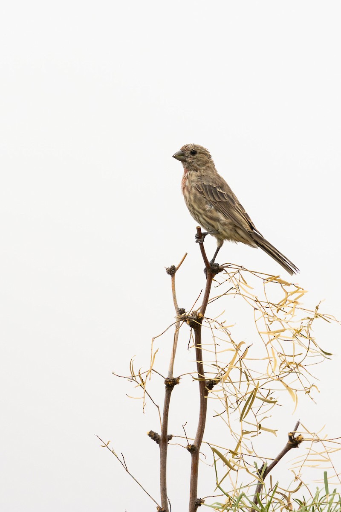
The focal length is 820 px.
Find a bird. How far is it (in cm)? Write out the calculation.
Pixel: (220, 205)
Opposite edges: (176, 153), (291, 274)
Size in pixels = sqrt((291 - 176)^2 + (274 - 153)^2) = 167 px
Physical size: about 13.5 cm
Depth = focal length * physical size / size in pixels = 820 * 13.5 / 167 = 66.3 cm
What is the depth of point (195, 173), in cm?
68.5
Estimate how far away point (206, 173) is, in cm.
68.4
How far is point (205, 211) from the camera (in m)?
0.657
